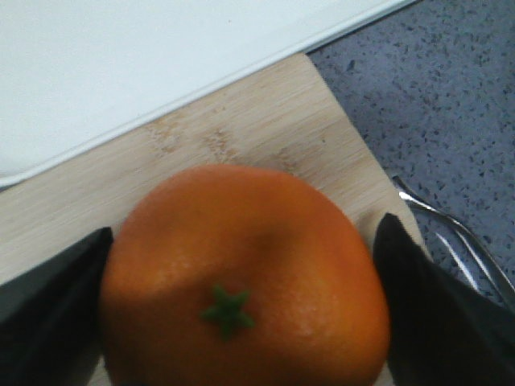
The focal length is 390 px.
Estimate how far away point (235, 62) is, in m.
0.175
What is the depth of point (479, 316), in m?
0.071
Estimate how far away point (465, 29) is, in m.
0.189
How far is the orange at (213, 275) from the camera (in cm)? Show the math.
Real size ≈ 6.3 cm
Endpoints: (104, 275), (376, 275)
Apparent size = 376 − 104 = 272 px
Distance = focal length × real size ÷ apparent size = 390 × 6.3 ÷ 272 = 9.0 cm
